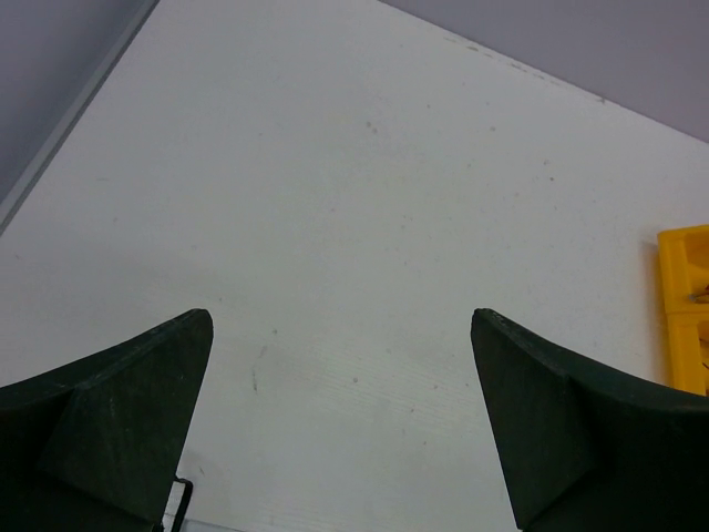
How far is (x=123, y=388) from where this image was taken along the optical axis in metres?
0.095

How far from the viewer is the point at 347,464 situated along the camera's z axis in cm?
39.3

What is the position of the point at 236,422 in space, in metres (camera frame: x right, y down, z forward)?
(-0.107, 0.133, 0.381)

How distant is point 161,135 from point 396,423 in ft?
1.269

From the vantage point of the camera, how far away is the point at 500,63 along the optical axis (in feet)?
2.153

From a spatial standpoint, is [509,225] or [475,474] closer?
[475,474]

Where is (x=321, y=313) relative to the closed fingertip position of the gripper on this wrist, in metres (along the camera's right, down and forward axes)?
(-0.030, 0.025, 0.289)

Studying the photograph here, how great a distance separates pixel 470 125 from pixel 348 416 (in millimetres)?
415

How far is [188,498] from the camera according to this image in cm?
35.2

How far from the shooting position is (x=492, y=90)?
0.629 m

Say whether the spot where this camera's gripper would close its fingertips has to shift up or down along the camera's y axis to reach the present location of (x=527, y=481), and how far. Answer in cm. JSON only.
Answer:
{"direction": "down", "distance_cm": 3.4}

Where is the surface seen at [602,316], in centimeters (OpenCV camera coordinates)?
(30.4, 5.5, 53.3)

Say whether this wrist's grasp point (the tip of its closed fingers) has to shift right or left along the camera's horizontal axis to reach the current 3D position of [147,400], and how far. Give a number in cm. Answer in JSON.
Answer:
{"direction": "left", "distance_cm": 4.6}

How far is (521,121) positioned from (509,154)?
0.071m

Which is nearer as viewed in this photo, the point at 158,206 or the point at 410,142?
the point at 158,206

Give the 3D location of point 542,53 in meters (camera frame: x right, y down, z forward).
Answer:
(0.284, -0.336, 0.659)

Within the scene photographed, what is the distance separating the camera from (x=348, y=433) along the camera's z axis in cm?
40.3

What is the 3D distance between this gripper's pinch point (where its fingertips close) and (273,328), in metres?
0.283

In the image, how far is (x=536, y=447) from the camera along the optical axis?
0.098 metres

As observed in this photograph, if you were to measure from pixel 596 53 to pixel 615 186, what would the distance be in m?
0.203

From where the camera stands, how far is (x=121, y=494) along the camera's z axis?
0.094 m

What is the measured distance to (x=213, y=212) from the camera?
0.447 m

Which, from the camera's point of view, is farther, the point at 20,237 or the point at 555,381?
the point at 20,237

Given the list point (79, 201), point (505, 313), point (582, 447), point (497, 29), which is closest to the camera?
point (582, 447)

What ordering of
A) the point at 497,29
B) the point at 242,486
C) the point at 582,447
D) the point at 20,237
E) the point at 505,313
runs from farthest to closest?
1. the point at 497,29
2. the point at 505,313
3. the point at 20,237
4. the point at 242,486
5. the point at 582,447

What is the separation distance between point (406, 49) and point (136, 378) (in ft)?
2.055

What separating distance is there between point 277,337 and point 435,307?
0.175 metres
